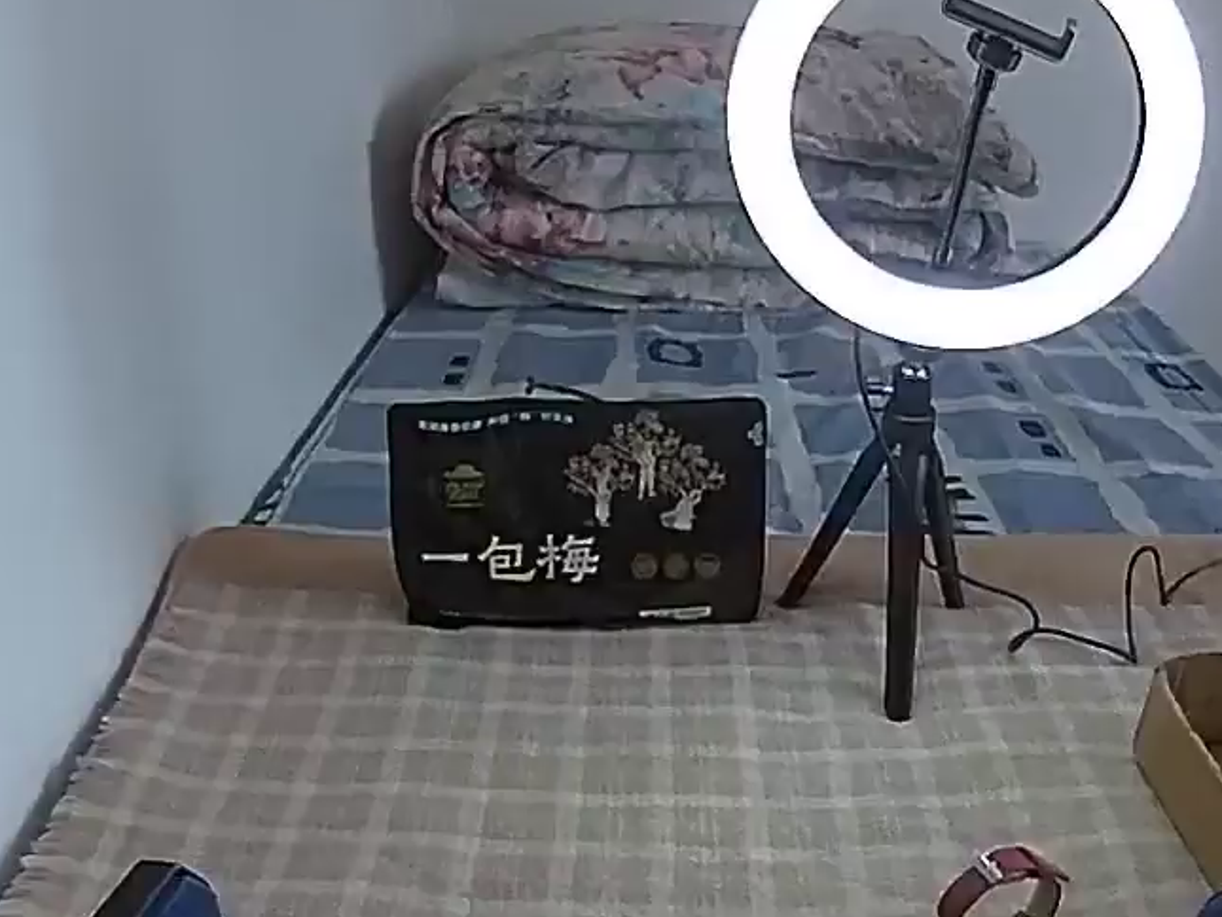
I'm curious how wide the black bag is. 6 inches.
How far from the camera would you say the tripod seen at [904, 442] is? 27 inches.
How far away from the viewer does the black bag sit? 29 inches.
